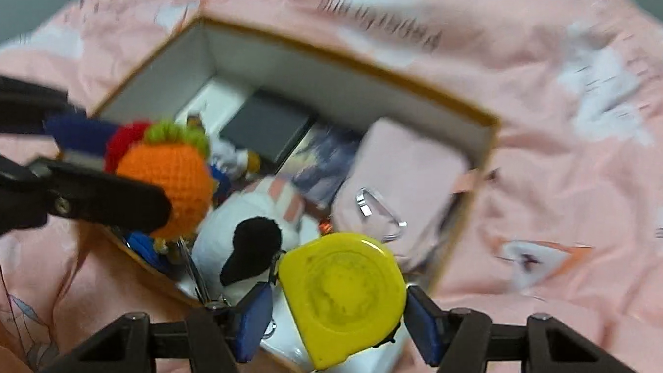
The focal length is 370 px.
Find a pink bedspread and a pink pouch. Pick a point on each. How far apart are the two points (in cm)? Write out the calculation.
Pink bedspread: pixel (605, 214), depth ≈ 31.2 cm
Pink pouch: pixel (395, 195), depth ≈ 26.9 cm
Offset across the image ≈ 23.9 cm
Depth offset = 31.2 - 26.9 = 4.3 cm
Distance = √(offset across the image² + depth offset²) = √(23.9² + 4.3²) = 24.3 cm
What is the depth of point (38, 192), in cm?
8.8
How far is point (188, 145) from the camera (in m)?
0.141
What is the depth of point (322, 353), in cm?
13.5
